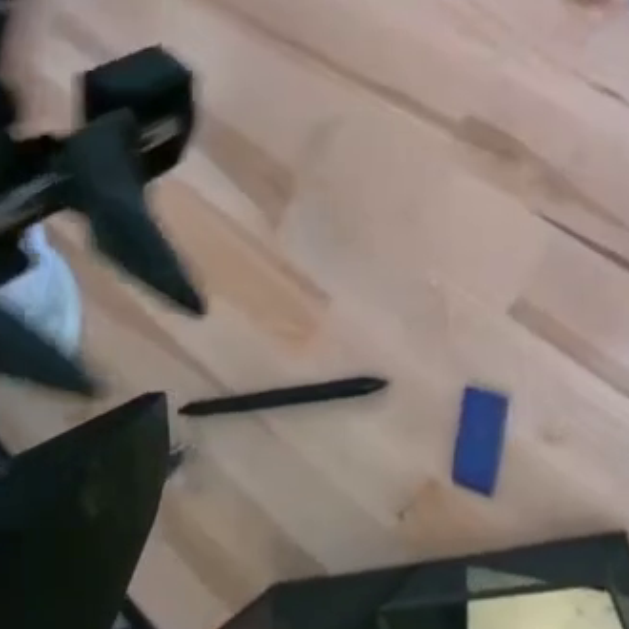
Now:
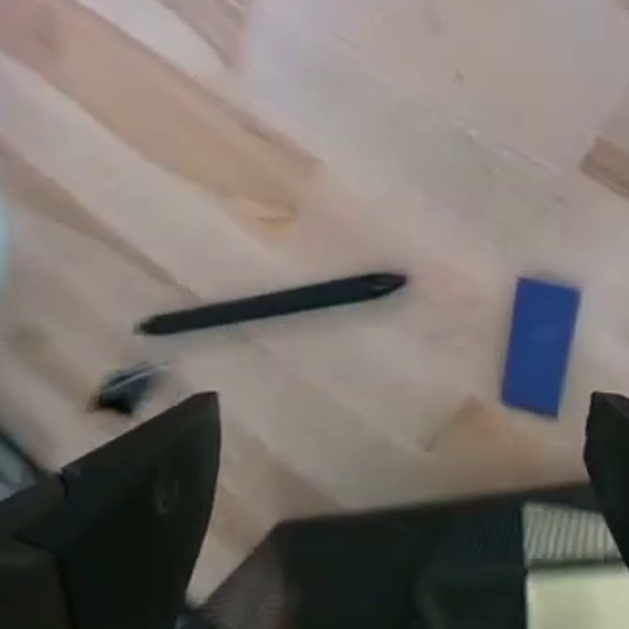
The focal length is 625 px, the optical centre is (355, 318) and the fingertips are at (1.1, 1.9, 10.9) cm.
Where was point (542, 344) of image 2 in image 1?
[482, 437]
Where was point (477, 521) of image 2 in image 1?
[432, 570]
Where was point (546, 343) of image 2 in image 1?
[485, 437]
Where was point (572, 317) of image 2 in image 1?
[503, 418]
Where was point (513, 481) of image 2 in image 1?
[461, 548]
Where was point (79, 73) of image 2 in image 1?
[167, 223]
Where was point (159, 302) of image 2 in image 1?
[197, 391]
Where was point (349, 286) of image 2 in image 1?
[343, 385]
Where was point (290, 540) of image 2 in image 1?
[275, 594]
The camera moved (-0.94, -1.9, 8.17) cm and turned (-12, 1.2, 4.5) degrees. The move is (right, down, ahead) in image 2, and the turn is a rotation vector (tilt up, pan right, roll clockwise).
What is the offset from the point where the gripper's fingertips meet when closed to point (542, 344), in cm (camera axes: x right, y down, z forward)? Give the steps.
In image 1: (482, 437)
Lens distortion: small
Corrected for the turn = (482, 437) rotated by (12, -1.2, -4.5) degrees = (470, 295)
Parallax in x = 470 - 542 = -72 px
Pixels from centre = 470 - 355 = 115 px
Depth = (focal length * move right - pixels from centre * move ahead) / parallax = (625 * (-0.94) - 115 * 8.17) / (-72) = (-587.5 - 939.55) / (-72) = -1527.05 / (-72) = 21.2 cm
Right of the camera = (x - centre x) * depth / focal length = (542 - 355) * 21.2 / 625 = 6.3 cm
Down from the camera = (y - centre y) * depth / focal length = (344 - 318) * 21.2 / 625 = 0.9 cm
Offset = (right, down, depth) - fingertips = (6.3, 0.9, 21.2) - (1.1, 1.9, 10.9) = (5.2, -1.0, 10.3) cm
Between the fingers? no
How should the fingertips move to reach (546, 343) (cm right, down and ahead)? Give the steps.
In image 1: (485, 437)
Lens distortion: small
Corrected for the turn = (485, 437) rotated by (12, -1.2, -4.5) degrees = (473, 295)
Parallax in x = 473 - 546 = -73 px
Pixels from centre = 473 - 355 = 118 px
Depth = (focal length * move right - pixels from centre * move ahead) / parallax = (625 * (-0.94) - 118 * 8.17) / (-73) = (-587.5 - 964.06) / (-73) = -1551.56 / (-73) = 21.3 cm
Right of the camera = (x - centre x) * depth / focal length = (546 - 355) * 21.3 / 625 = 6.5 cm
Down from the camera = (y - centre y) * depth / focal length = (343 - 318) * 21.3 / 625 = 0.9 cm
Offset = (right, down, depth) - fingertips = (6.5, 0.9, 21.3) - (1.1, 1.9, 10.9) = (5.4, -1.0, 10.4) cm
Between the fingers? no
